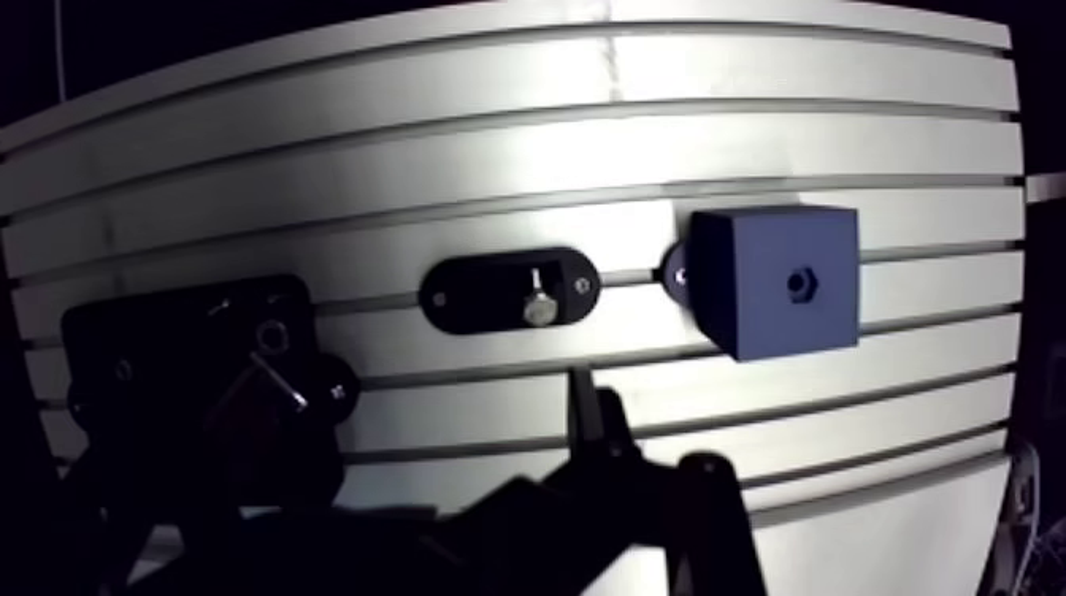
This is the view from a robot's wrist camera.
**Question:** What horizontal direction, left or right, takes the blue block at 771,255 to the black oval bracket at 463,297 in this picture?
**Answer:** left

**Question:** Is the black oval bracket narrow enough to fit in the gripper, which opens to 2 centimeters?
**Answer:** No

